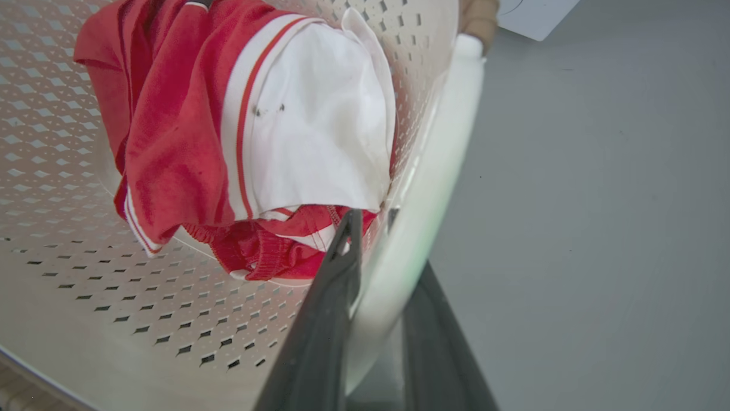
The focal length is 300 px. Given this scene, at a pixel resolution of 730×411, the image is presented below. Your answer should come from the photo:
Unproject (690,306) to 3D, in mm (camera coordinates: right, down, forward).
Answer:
(391, 121, 327)

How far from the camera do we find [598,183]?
13.39 inches

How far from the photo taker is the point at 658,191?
1.111 feet

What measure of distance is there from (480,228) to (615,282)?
18.3 cm

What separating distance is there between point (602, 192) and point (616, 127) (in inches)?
3.32

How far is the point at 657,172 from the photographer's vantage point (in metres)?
0.341

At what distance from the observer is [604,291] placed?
344mm

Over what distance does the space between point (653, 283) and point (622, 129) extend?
19.0cm

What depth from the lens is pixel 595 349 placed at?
0.335 m

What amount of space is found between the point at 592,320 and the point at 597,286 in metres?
0.042

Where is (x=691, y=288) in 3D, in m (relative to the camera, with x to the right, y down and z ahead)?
(0.394, 0.100, 0.330)

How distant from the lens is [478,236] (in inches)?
13.34

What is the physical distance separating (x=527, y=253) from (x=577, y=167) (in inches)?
4.67

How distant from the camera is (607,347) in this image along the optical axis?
0.335 meters

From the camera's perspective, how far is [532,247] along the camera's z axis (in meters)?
0.347

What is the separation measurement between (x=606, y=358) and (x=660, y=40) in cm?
43.7

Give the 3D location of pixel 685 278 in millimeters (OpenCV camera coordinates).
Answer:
(388, 89, 332)

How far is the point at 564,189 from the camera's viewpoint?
34.2 cm
